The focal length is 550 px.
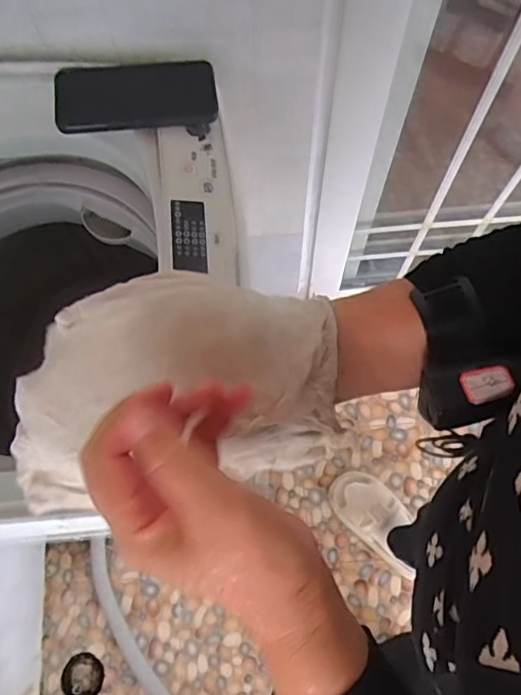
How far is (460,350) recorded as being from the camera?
1.076 ft

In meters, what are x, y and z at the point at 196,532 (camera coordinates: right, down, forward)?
(-0.027, 0.078, 0.232)

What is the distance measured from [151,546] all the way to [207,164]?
44.7 centimetres

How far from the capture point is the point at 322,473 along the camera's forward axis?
1.329 m

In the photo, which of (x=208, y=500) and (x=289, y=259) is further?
(x=289, y=259)

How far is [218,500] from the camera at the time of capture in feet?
0.769

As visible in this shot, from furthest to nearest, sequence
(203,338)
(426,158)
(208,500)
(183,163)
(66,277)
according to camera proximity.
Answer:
(426,158) > (66,277) > (183,163) > (203,338) > (208,500)

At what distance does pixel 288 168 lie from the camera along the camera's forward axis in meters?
0.858

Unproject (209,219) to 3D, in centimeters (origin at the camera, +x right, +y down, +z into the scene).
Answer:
(-5.2, -13.1, 56.5)

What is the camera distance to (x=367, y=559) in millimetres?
1276

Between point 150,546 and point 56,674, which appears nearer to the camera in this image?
point 150,546

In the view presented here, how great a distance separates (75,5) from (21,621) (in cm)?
112.6

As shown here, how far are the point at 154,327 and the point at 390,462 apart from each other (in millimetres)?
1083

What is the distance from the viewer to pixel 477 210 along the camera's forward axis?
1107mm

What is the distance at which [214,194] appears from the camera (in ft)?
1.893

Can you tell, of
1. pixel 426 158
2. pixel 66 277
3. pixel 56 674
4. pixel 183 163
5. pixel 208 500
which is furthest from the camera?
pixel 426 158

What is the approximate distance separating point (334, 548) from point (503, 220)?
818mm

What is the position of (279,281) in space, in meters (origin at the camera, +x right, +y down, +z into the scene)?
(0.045, -0.156, 1.307)

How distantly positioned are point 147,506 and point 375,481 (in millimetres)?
1102

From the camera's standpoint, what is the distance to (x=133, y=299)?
0.336 metres

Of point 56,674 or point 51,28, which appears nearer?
point 51,28

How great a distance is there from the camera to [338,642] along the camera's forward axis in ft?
0.809
